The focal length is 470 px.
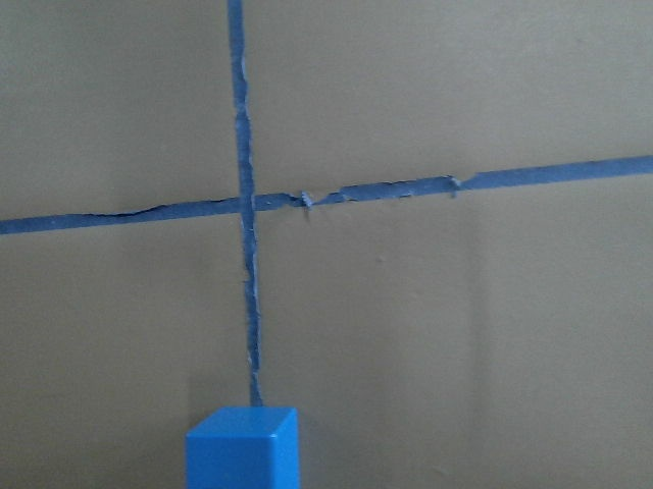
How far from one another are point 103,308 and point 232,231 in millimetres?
100

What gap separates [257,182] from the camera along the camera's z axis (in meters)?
0.297

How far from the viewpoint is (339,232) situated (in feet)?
0.943

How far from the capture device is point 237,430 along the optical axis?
247mm

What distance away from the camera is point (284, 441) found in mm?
251

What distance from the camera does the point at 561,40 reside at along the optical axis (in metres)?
0.273

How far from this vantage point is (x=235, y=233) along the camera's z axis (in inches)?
11.71

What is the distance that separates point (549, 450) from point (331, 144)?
21.7cm

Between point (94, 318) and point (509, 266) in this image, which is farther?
point (94, 318)

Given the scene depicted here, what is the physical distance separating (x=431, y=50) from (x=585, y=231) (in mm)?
139

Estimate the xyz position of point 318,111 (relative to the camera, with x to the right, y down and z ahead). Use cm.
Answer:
(-0.6, -8.2, 29.3)

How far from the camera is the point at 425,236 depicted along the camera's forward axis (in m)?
0.279

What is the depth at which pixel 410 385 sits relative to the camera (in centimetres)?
27.7

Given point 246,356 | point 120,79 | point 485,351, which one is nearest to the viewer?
point 485,351

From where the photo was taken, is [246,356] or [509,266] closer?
[509,266]

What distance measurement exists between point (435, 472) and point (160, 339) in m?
0.185

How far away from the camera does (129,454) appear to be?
30.2cm

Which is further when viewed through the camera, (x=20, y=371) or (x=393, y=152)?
(x=20, y=371)

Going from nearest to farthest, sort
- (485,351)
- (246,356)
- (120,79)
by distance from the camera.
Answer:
(485,351) → (246,356) → (120,79)

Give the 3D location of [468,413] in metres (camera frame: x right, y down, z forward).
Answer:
(0.081, 0.098, 0.271)

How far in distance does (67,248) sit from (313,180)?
0.563 feet

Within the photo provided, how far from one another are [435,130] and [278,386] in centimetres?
18.2

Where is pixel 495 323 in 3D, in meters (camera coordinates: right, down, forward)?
(0.096, 0.046, 0.271)
